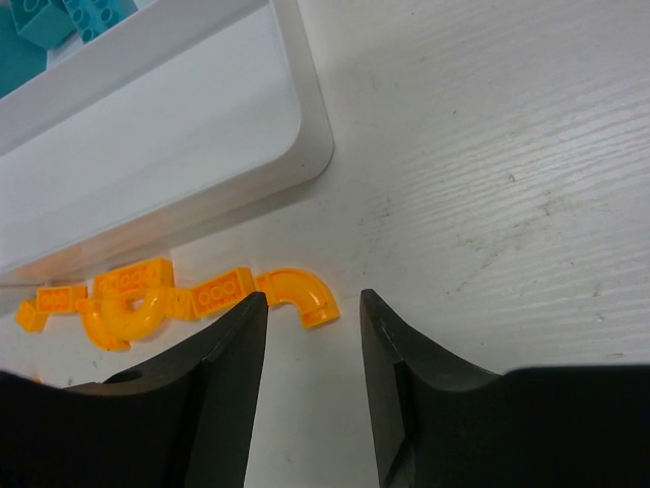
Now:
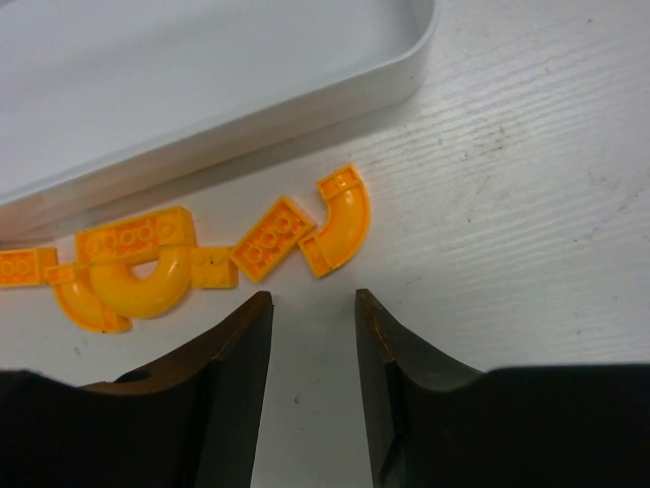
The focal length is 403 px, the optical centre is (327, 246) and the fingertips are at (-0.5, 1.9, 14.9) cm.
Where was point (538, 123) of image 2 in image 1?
[416, 195]
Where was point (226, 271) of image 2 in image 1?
[188, 308]
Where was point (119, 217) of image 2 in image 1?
[124, 265]
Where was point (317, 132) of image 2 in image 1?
[257, 203]
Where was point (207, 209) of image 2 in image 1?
[182, 260]
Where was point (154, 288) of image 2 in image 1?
[142, 318]
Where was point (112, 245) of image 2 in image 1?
[115, 285]
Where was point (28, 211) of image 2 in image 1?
[72, 259]
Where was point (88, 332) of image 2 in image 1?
[100, 349]
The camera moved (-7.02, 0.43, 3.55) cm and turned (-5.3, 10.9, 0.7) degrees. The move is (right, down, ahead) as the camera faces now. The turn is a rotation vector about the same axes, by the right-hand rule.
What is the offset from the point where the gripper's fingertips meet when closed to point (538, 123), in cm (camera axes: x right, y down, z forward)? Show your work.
In image 1: (416, 195)
Lens distortion: small
With the camera's turn undone = (416, 195) rotated by (5.3, -10.9, -0.7) degrees = (338, 157)
Shift in x = 338 - 538 = -200 px
Pixels from centre = 338 - 327 = 11 px
Depth = (focal length * move right - pixels from centre * move ahead) / shift = (403 * (-7.02) - 11 * 3.55) / (-200) = (-2829.06 - 39.05) / (-200) = -2868.11 / (-200) = 14.3 cm
Right of the camera = (x - centre x) * depth / focal length = (538 - 327) * 14.3 / 403 = 7.5 cm
Down from the camera = (y - centre y) * depth / focal length = (123 - 246) * 14.3 / 403 = -4.4 cm
From the fingertips = (right, down, depth) - fingertips = (7.5, -4.4, 14.3) - (-0.5, 1.9, 14.9) = (8.0, -6.3, -0.6) cm
Between the fingers? no
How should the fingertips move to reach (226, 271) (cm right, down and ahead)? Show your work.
In image 1: (188, 308)
Lens distortion: small
With the camera's turn undone = (188, 308) rotated by (5.3, -10.9, -0.7) degrees = (98, 276)
Shift in x = 98 - 226 = -128 px
Pixels from centre = 98 - 327 = -229 px
Depth = (focal length * move right - pixels from centre * move ahead) / shift = (403 * (-7.02) - (-229) * 3.55) / (-128) = (-2829.06 - (-812.95)) / (-128) = -2016.11 / (-128) = 15.8 cm
Right of the camera = (x - centre x) * depth / focal length = (226 - 327) * 15.8 / 403 = -4.0 cm
Down from the camera = (y - centre y) * depth / focal length = (271 - 246) * 15.8 / 403 = 1.0 cm
From the fingertips = (right, down, depth) - fingertips = (-4.0, 1.0, 15.8) - (-0.5, 1.9, 14.9) = (-3.5, -0.9, 0.9) cm
Between the fingers? maybe
